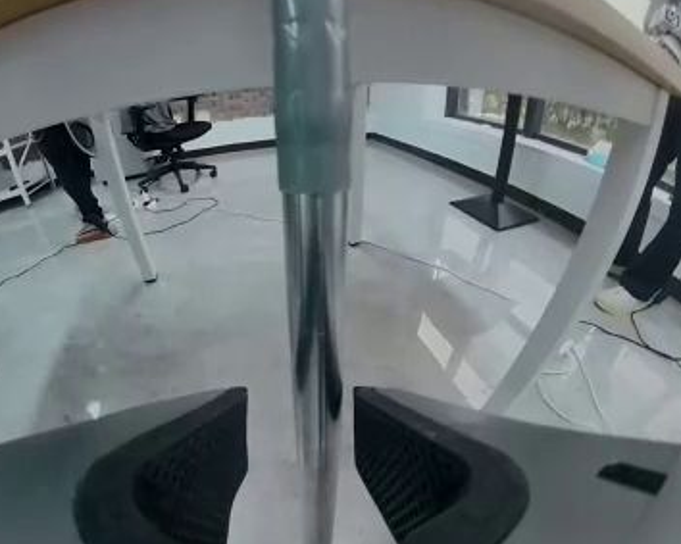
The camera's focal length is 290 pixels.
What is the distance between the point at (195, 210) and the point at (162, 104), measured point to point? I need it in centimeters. Roughly 103.4 centimeters.
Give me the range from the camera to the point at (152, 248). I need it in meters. Estimated at 1.166 meters.
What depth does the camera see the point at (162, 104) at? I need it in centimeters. 170.5 centimeters from the camera.
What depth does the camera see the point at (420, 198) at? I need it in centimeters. Somewhere near 169.5 centimeters.
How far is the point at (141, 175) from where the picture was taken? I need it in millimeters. 1977 millimeters or so.
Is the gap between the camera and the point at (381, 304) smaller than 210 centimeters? yes
